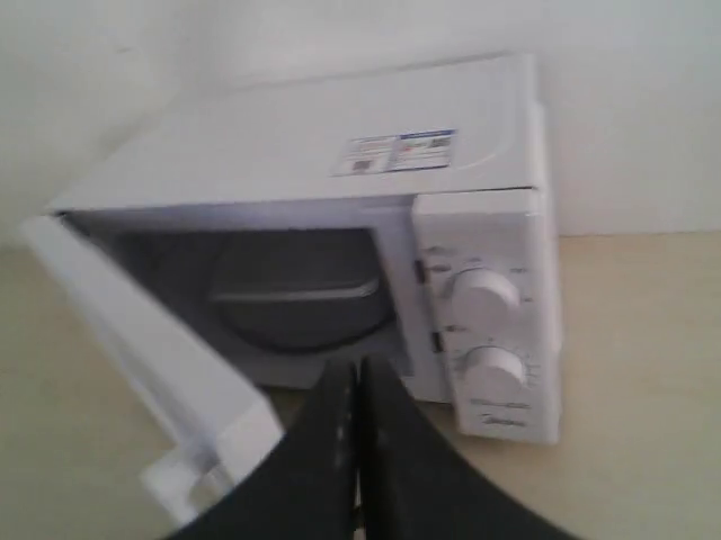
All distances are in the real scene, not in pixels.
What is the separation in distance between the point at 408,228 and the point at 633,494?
280 mm

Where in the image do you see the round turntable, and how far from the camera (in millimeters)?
(299,334), 595 millimeters

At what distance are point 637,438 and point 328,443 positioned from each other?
48.9 cm

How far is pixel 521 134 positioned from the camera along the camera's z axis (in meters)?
0.422

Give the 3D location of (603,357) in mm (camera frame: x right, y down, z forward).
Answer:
(245, 111, 560)

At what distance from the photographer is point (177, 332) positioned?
1.011ft

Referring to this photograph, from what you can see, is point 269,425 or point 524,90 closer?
point 269,425

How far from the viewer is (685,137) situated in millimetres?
611

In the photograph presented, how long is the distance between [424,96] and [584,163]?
24.8 centimetres

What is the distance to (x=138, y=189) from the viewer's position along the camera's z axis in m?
0.489

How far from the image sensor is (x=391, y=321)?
23.08 inches

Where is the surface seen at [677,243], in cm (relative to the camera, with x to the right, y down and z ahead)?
(38.3, -0.4, 67.3)

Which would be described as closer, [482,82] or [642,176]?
[482,82]

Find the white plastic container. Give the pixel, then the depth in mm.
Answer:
(299, 294), 552 mm

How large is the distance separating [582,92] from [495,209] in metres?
0.335

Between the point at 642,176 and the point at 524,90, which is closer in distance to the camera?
the point at 524,90

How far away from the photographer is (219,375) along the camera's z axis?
271 millimetres

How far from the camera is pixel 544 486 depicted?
0.464m

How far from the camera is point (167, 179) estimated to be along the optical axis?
495 millimetres
